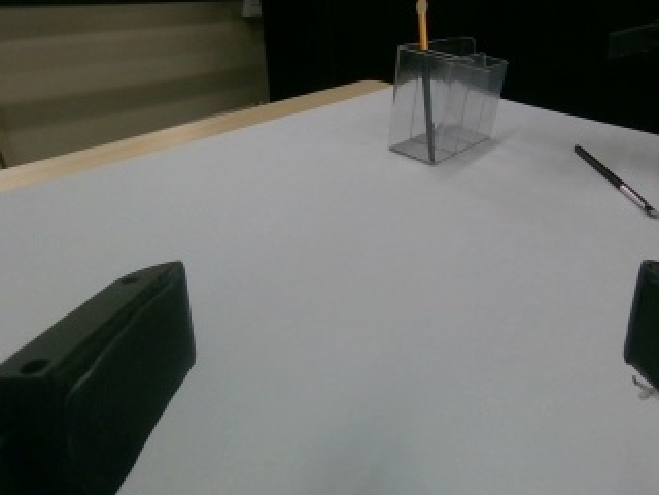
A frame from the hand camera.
Q: Which one is deeper in the image, point x=79, y=122 or point x=398, y=372?
A: point x=79, y=122
Q: Estimate, in the real 3D scene, the distance from the holder near x=449, y=97 to point x=73, y=23.
A: 1363 mm
Q: Estimate the camera's range to point x=295, y=460.
A: 182 mm
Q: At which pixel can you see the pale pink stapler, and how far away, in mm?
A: not in this picture
